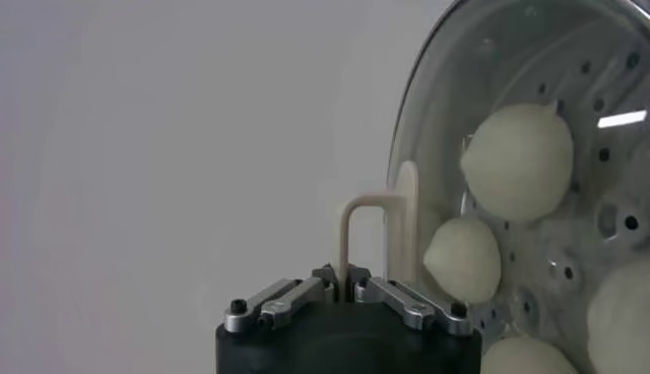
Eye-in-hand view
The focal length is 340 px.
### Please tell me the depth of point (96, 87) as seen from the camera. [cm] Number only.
49.8

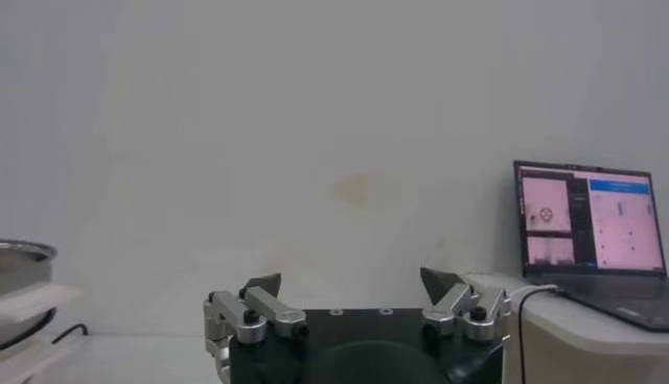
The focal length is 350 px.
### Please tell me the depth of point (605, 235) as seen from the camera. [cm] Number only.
74.6

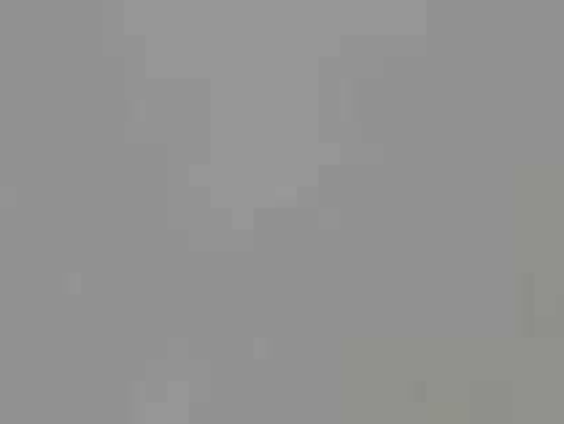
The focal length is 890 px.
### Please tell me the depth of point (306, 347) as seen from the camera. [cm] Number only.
68.3

